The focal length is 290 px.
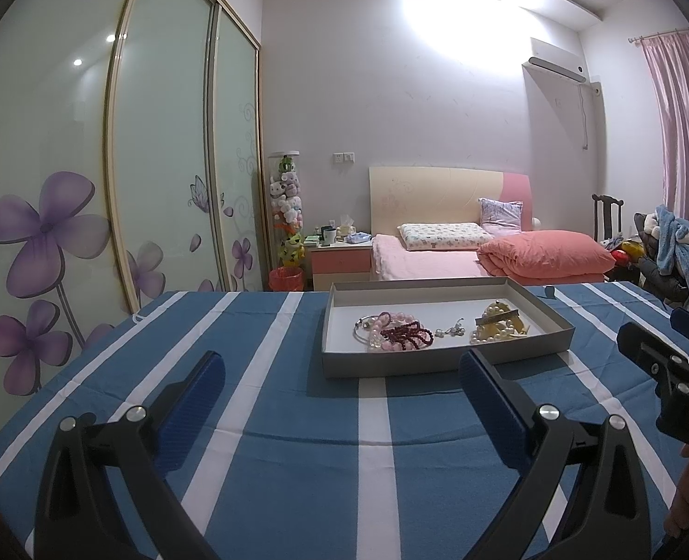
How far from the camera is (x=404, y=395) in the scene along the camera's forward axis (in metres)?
0.262

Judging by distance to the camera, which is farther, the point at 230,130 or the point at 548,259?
the point at 230,130

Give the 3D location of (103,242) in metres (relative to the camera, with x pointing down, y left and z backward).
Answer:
(-0.111, 0.738, -0.636)

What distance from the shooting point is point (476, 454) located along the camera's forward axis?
18.2cm

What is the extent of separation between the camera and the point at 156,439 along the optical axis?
0.177 ft

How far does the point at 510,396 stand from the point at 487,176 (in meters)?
2.465

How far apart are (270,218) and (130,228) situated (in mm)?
1557

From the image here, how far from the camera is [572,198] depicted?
2.094 metres

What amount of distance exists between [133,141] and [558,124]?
10.660ft

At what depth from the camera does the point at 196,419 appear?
7.5cm

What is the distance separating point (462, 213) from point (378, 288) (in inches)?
78.48

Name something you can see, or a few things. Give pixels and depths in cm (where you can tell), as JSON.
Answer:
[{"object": "dark red bead string", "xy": [408, 334]}, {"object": "shallow grey tray", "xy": [446, 361], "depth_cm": 28.3}]

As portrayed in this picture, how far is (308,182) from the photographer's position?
7.240 feet

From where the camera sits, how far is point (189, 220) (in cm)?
121.5

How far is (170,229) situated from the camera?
106.8 centimetres

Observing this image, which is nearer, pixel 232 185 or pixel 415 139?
pixel 232 185

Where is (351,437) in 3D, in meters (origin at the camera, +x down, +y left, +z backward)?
(0.134, -0.006, -0.217)

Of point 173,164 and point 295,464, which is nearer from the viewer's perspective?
point 295,464
